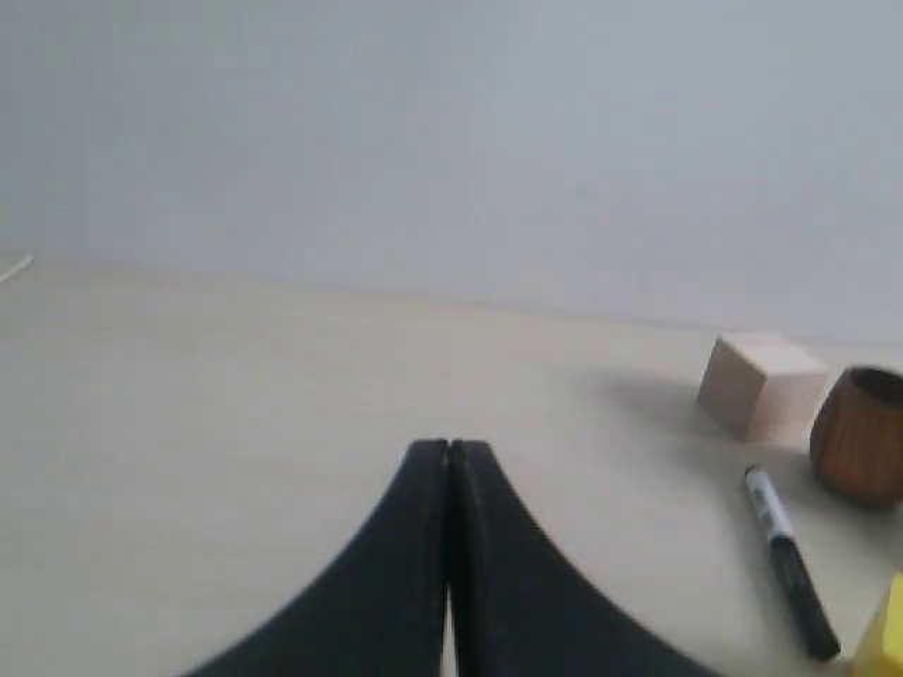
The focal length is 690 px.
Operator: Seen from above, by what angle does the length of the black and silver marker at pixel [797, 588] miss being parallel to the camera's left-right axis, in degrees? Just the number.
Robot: 84
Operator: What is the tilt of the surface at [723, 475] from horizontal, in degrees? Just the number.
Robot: 0
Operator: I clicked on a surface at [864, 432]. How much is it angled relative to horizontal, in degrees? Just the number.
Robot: 82
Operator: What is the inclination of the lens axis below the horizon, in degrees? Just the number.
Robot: 28
